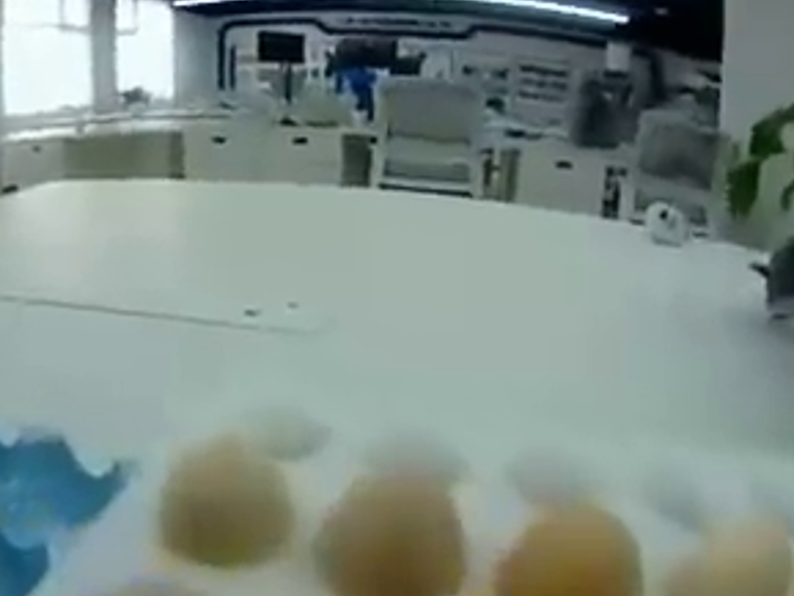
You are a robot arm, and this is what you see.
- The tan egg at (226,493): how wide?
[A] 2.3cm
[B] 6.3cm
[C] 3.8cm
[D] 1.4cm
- [C] 3.8cm
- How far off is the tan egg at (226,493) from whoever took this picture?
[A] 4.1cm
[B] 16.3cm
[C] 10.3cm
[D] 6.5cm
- [B] 16.3cm
